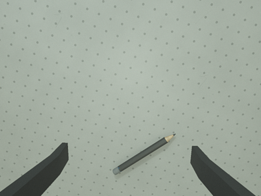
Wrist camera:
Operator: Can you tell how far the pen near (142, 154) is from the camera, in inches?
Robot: 10.8in
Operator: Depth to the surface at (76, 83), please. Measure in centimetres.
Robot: 25.7cm
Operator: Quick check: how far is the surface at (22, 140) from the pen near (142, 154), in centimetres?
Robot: 17.2cm
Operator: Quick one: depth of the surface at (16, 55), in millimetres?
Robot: 247mm
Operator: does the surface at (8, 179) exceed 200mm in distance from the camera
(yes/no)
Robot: yes
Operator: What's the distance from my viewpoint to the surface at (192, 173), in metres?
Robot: 0.294m
